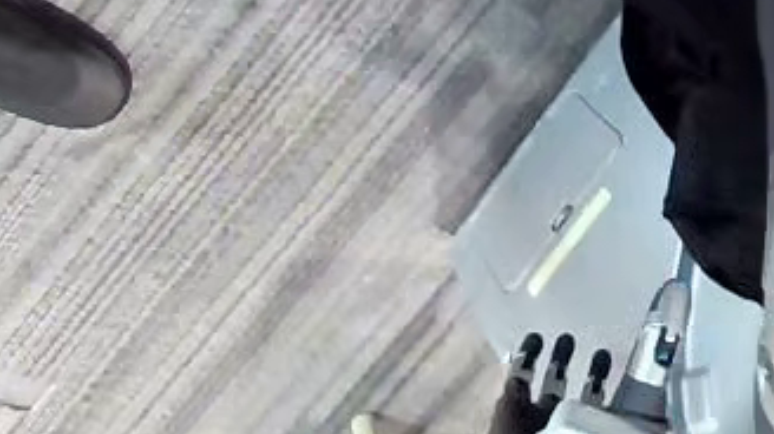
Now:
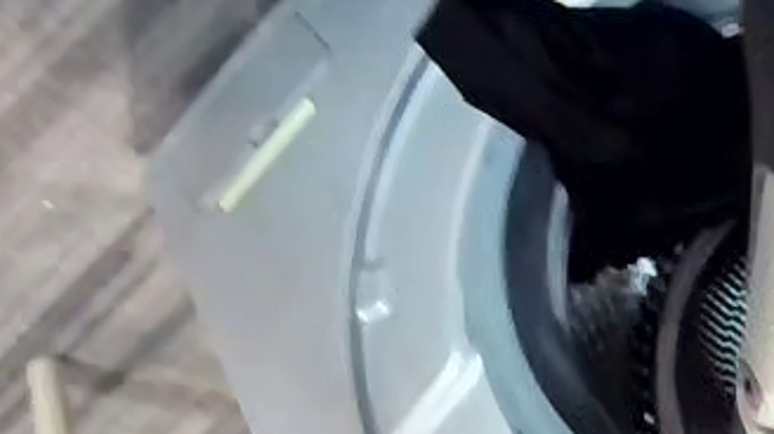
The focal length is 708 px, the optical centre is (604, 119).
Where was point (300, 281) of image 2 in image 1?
hidden
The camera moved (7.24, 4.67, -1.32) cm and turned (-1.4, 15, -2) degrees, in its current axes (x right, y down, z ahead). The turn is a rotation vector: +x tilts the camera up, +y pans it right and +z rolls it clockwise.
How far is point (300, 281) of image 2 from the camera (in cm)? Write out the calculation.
Match in image 1: hidden, so can't triangulate
Depth by eye ≈ 40.8 cm
